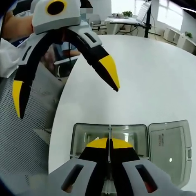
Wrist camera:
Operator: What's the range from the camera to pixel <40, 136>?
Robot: 16.7 cm
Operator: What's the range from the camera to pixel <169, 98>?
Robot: 17.8 cm
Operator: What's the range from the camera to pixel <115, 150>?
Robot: 7.4 cm
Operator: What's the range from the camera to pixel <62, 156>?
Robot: 14.1 cm
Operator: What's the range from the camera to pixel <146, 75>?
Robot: 23.3 cm
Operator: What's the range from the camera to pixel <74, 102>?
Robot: 21.2 cm
